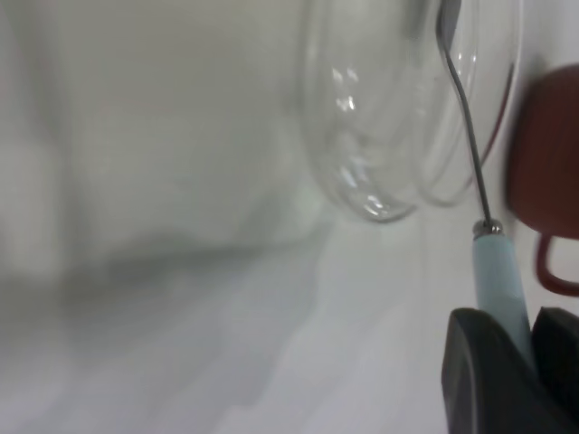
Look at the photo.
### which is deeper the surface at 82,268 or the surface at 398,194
The surface at 398,194 sits farther back.

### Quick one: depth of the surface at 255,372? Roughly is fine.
Around 0.15 meters.

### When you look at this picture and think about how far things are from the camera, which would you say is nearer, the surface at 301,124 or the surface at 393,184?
The surface at 301,124 sits closer.

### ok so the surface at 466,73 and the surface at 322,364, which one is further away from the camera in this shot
The more distant is the surface at 466,73.

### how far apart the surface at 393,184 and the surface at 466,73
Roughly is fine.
They're about 0.06 meters apart.

